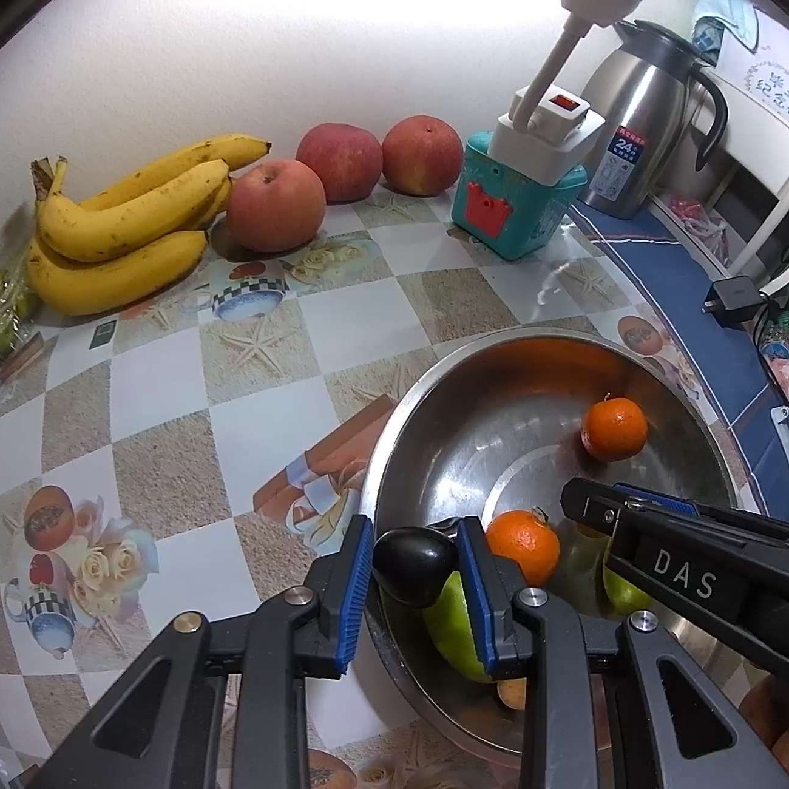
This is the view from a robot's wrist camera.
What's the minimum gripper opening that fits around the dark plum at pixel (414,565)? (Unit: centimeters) 2.6 cm
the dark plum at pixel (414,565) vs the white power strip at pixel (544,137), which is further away The white power strip
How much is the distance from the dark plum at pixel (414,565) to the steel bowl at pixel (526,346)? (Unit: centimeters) 13.8 cm
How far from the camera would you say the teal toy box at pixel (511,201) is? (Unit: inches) 8.7 in
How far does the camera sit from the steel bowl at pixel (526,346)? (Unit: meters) 0.195 m
